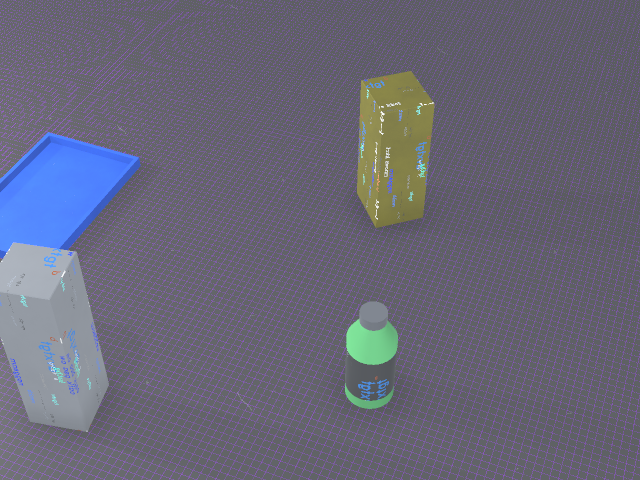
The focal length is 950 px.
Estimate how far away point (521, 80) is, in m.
1.541
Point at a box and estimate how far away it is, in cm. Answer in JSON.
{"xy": [394, 147], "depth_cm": 119.8}
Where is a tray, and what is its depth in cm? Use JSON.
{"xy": [59, 191], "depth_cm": 133.5}
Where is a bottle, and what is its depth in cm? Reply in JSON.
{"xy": [371, 357], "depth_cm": 100.8}
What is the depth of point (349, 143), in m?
1.420
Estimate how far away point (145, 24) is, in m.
1.663
